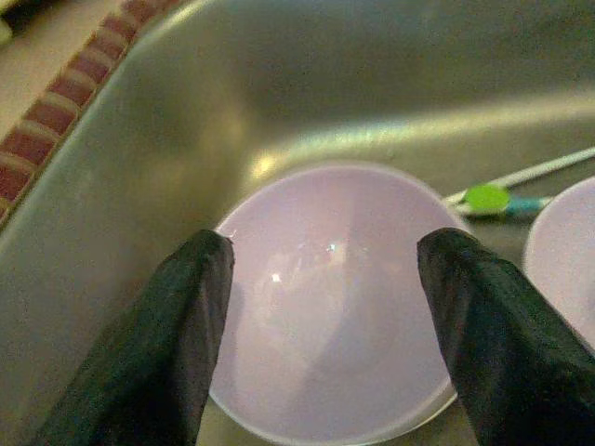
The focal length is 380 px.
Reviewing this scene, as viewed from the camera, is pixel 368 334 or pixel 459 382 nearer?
pixel 459 382

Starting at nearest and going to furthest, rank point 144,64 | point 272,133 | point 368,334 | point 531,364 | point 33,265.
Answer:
point 531,364, point 33,265, point 368,334, point 144,64, point 272,133

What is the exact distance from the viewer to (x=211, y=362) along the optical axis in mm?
78

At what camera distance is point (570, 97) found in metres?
0.225

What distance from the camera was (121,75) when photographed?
0.667 ft

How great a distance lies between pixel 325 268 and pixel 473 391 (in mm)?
136

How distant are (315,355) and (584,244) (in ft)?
0.436

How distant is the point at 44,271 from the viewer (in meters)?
0.154

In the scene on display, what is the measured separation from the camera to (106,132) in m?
0.192

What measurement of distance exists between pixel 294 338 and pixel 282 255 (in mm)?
47

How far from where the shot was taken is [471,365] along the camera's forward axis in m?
0.072

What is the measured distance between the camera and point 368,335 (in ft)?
0.592

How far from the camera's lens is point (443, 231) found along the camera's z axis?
94mm

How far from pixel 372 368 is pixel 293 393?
38mm

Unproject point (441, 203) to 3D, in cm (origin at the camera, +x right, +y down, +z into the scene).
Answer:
(7.0, -0.7, 18.3)

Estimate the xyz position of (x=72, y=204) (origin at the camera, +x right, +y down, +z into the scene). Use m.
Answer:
(-0.102, -0.006, 0.169)

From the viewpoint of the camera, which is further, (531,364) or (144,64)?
(144,64)

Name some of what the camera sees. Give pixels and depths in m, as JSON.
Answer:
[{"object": "lilac bowl", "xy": [335, 296], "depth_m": 0.198}]
